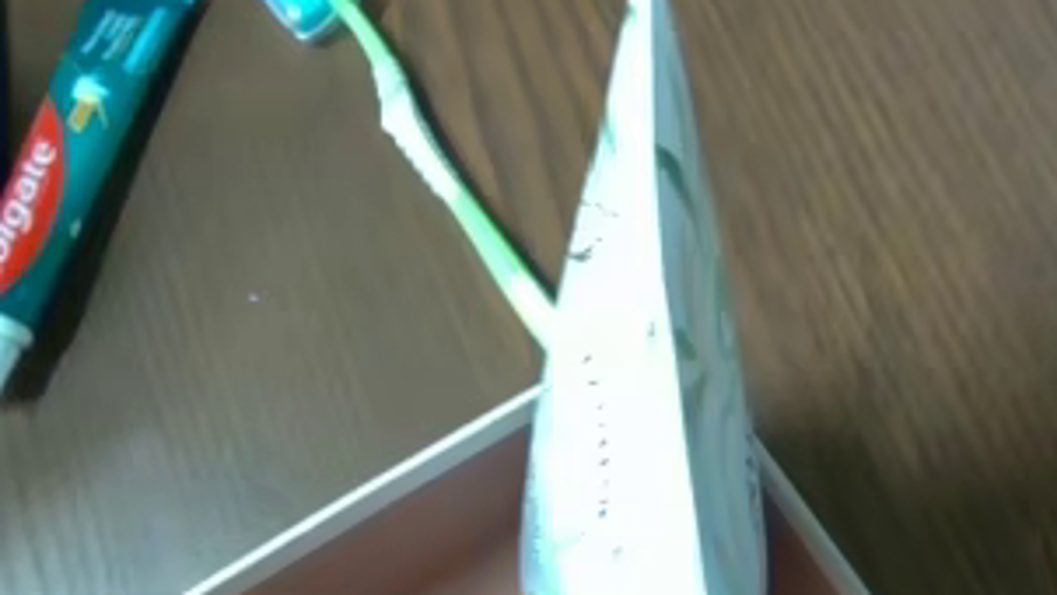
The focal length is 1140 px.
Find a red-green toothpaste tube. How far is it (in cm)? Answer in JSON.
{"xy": [141, 1], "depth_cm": 35.1}
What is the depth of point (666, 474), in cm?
11.3
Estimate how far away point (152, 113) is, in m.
0.35
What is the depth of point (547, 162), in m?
0.34
